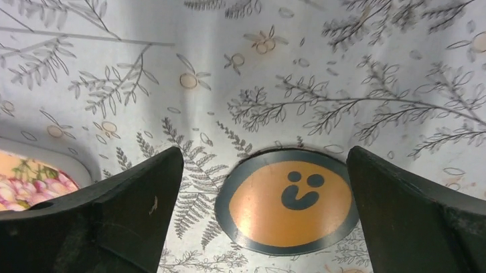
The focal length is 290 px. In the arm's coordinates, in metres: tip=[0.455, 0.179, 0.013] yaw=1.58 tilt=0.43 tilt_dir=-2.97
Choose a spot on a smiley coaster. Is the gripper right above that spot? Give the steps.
Smiley coaster: at (286, 212)
Going straight down, the gripper lands at: (266, 143)
Gap right in the image ≈ 0.012 m
Gap up in the image ≈ -0.050 m
Image right, in the arm's axes = (cos(yaw), sin(yaw)) = (cos(1.58), sin(1.58)) = (-0.009, 1.000)
Image up, in the arm's axes = (-sin(yaw), cos(yaw)) = (-1.000, -0.009)
Move = gap right × image right + gap up × image up = 0.012 × (-0.009, 1.000) + (-0.050) × (-1.000, -0.009) = (0.050, 0.012) m
New position = tip + move = (0.455, 0.179) + (0.050, 0.012) = (0.505, 0.191) m
Length of the move = √(0.050² + 0.012²) = 0.051 m
Lined up (within 0.02 m)? 0.051 ≥ 0.02, so no
